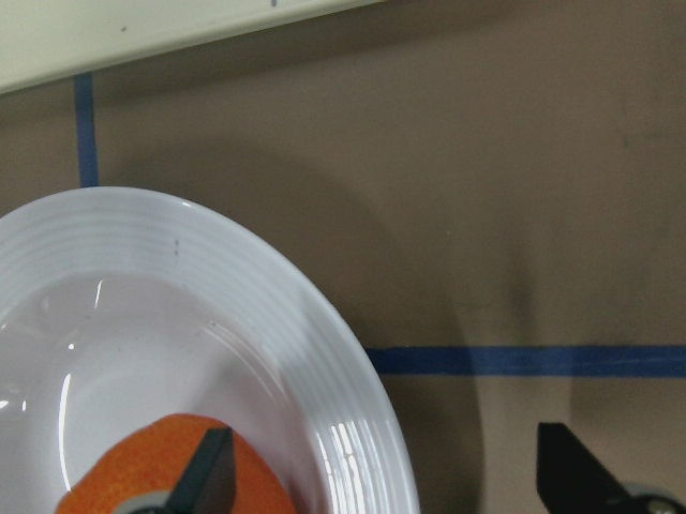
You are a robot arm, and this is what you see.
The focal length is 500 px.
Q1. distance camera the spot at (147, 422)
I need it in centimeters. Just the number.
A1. 19.9

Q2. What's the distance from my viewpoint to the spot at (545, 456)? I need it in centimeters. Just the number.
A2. 13.9

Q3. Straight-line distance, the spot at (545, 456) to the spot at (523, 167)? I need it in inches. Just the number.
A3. 3.4

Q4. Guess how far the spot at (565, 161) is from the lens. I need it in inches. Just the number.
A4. 6.1

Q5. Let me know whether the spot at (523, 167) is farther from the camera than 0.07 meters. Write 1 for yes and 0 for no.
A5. 1

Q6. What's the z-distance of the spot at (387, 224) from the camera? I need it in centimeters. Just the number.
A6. 17.3

